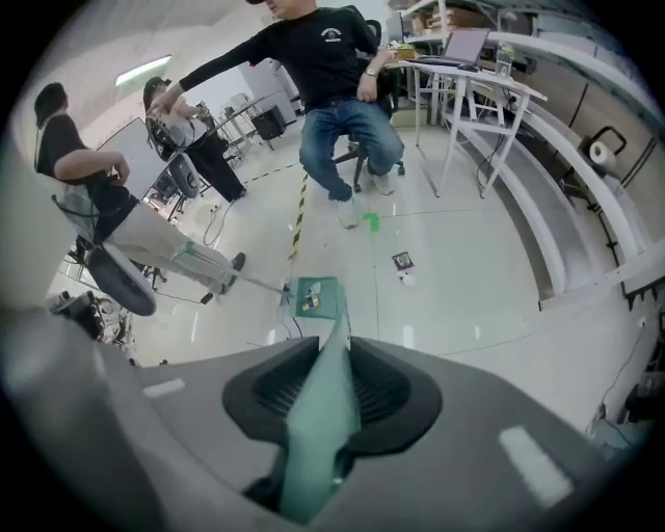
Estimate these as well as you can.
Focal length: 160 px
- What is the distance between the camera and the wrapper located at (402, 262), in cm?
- 79.6 cm
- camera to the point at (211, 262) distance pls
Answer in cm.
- 40.5 cm
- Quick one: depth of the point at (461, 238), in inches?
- 29.5 in
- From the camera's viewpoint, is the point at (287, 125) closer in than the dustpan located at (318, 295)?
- no
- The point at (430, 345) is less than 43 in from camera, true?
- yes
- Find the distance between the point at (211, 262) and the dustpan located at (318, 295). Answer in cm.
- 57.2 cm
